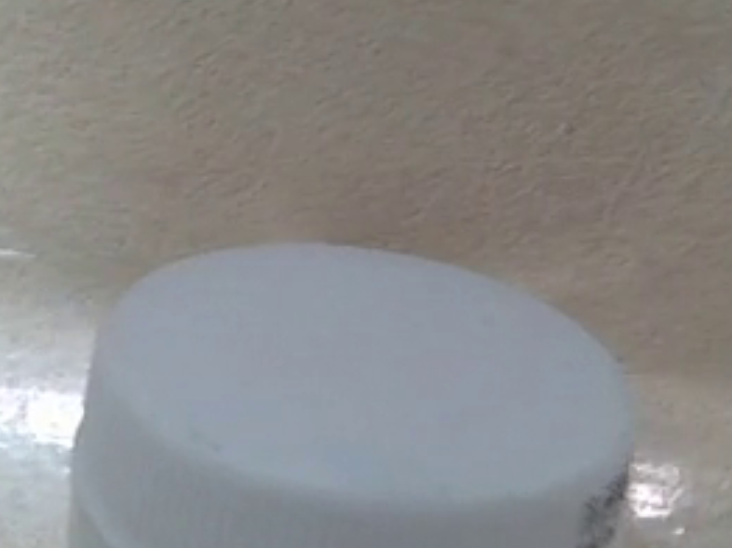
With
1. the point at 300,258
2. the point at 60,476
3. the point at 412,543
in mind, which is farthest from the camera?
the point at 60,476

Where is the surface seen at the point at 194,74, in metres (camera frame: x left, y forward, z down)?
(0.017, 0.107, -0.020)

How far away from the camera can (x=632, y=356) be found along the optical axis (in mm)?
115

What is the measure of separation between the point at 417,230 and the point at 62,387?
4.4 cm

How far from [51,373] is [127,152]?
0.091ft

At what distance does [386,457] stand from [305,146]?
4.2 centimetres

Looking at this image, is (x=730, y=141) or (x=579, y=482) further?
(x=730, y=141)

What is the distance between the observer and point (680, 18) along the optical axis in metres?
0.101

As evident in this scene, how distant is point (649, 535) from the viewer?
0.403 feet

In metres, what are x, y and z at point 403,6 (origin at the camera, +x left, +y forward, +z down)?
(-0.003, 0.103, -0.025)

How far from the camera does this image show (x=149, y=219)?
11.3 centimetres

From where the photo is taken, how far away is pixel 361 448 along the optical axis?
7.7 cm

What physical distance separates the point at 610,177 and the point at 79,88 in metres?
0.053

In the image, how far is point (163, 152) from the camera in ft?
0.363

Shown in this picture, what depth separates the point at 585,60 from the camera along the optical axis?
0.340 feet

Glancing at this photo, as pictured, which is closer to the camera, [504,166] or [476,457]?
[476,457]

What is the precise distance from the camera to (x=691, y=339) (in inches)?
4.46
